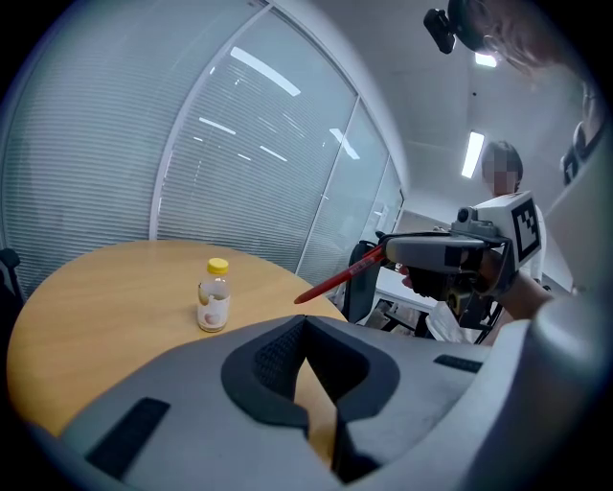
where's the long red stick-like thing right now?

It's held in the jaws of the other gripper, to the right of the small bottle.

How far away from the viewer does the red pen located at (x=340, y=277) sit? Answer in cm.

15.1

How much is the distance from the red pen located at (x=340, y=277) to the surface at (x=193, y=235)? Answer in cm.

85.9

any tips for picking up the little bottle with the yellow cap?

Grip it gently around the body and keep it upright so it doesn't tip or spill.

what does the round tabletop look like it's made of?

Wood or wood-look laminate

Where along the depth axis is the surface at (x=340, y=292), counting from the camera? Answer in cm.

227.8

Judge whether the surface at (x=350, y=194) lies more than 90 cm away from the camera. True or false?

true

